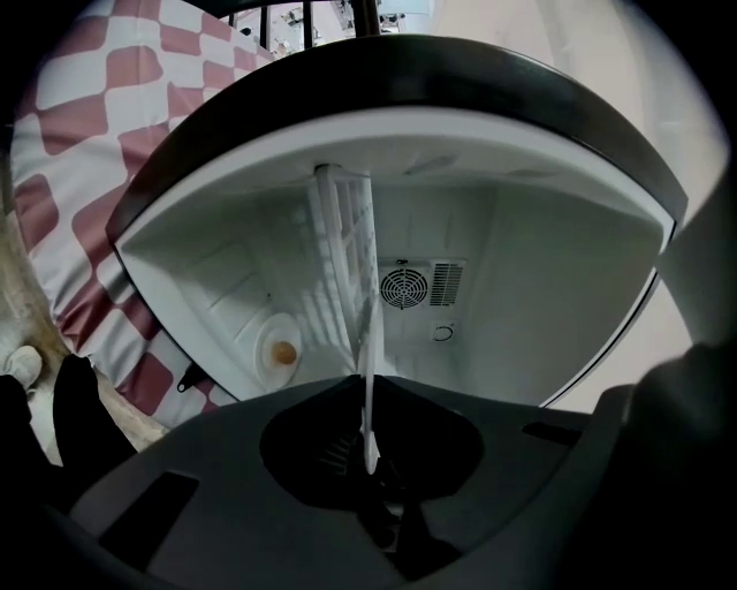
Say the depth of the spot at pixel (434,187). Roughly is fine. 20 cm.
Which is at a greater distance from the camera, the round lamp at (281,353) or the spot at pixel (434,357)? The spot at pixel (434,357).
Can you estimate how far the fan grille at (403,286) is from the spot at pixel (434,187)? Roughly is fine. 16 cm.
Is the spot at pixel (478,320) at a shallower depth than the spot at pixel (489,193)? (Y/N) N.
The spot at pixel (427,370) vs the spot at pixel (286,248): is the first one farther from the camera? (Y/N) Y.
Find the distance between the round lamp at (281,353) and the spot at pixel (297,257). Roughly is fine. 18 cm.
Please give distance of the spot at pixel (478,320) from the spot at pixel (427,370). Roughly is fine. 15 cm.
